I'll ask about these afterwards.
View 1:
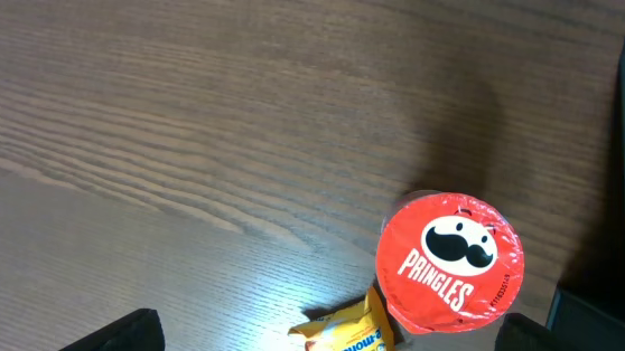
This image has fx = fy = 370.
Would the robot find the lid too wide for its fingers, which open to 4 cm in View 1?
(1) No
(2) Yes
2
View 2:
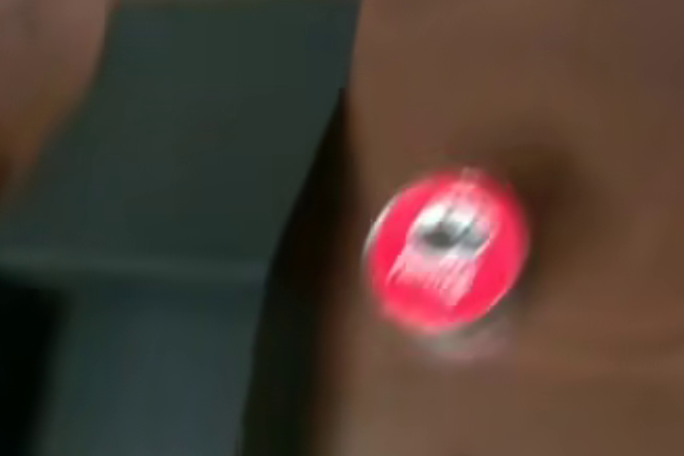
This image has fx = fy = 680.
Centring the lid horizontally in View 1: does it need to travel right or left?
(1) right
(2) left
2
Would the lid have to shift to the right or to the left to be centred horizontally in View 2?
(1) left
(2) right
1
